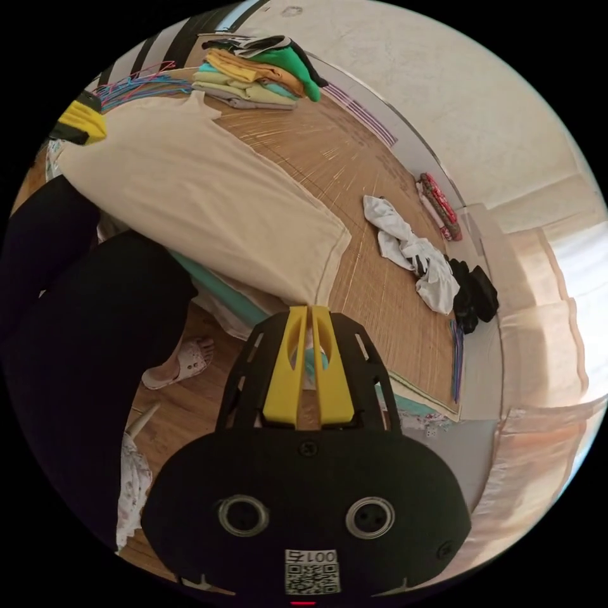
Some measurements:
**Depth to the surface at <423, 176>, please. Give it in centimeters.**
118.5 centimeters

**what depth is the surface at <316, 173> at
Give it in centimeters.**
41.8 centimeters

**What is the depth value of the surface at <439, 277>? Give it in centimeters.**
54.1 centimeters

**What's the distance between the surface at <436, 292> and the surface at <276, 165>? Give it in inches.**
26.4 inches

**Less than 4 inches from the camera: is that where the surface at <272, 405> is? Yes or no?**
yes

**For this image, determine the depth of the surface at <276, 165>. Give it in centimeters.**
32.5 centimeters

